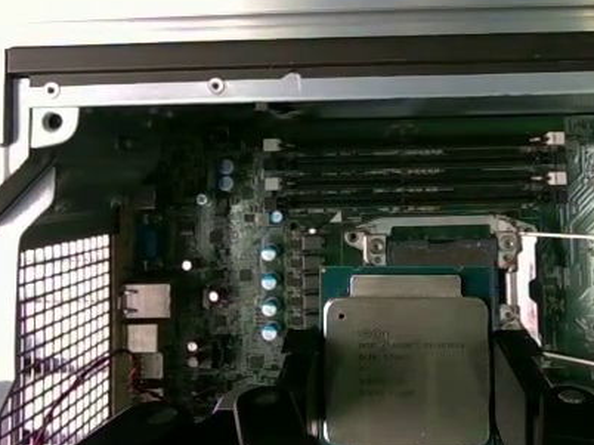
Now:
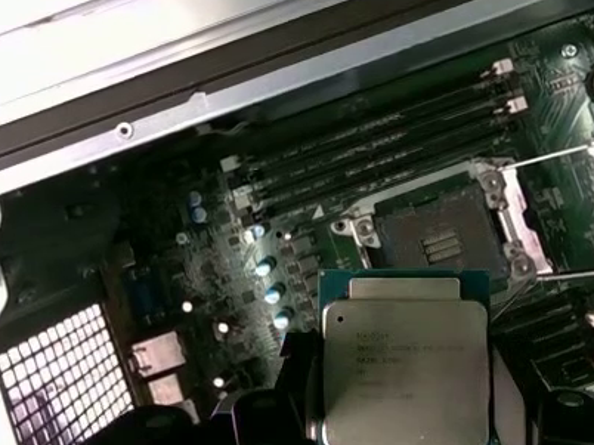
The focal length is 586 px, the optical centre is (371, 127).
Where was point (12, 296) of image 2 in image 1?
[54, 202]
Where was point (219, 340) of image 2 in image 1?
[205, 307]
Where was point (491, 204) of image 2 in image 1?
[501, 263]
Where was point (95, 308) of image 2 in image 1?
[105, 238]
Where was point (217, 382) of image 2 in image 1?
[191, 346]
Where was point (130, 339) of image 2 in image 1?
[126, 278]
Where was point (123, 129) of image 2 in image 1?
[215, 84]
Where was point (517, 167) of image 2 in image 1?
[538, 237]
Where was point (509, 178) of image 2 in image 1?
[526, 244]
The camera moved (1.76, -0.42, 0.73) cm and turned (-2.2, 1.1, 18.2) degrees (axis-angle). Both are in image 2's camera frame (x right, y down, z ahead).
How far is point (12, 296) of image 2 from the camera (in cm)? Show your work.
Match in image 1: (54, 202)
Lens distortion: small
Corrected for the turn = (54, 202) rotated by (2.2, -1.1, -18.2) degrees = (78, 277)
Disparity in x = 78 − 12 = 66 px
Pixels from centre = 78 − 371 = -293 px
Depth = (focal length × move right − pixels from centre × move ahead) ÷ disparity = (586 × 1.76 − (-293) × 0.73) ÷ 66 = (1031.36 − (-213.89)) ÷ 66 = 1245.25 ÷ 66 = 18.9 cm
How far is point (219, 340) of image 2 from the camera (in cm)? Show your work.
Match in image 1: (205, 307)
Lens distortion: small
Corrected for the turn = (205, 307) rotated by (2.2, -1.1, -18.2) degrees = (256, 328)
Disparity in x = 256 − 219 = 37 px
Pixels from centre = 256 − 371 = -115 px
Depth = (focal length × move right − pixels from centre × move ahead) ÷ disparity = (586 × 1.76 − (-115) × 0.73) ÷ 37 = (1031.36 − (-83.95)) ÷ 37 = 1115.31 ÷ 37 = 30.1 cm
